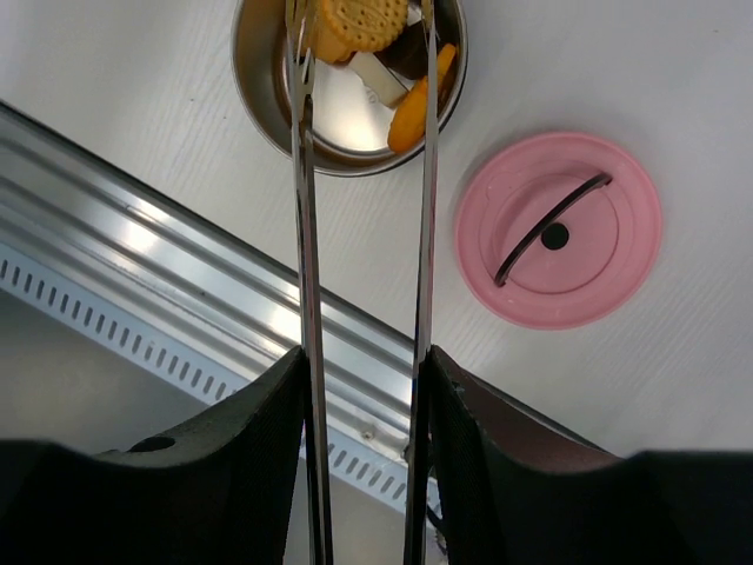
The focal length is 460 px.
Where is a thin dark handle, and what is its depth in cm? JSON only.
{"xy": [602, 179], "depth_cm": 25.8}
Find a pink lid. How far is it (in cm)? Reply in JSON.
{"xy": [590, 261], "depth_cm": 28.4}
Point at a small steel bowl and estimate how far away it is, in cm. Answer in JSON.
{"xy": [351, 123], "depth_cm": 29.0}
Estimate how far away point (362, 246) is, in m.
0.318
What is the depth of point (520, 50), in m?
0.269
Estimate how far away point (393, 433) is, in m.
0.356
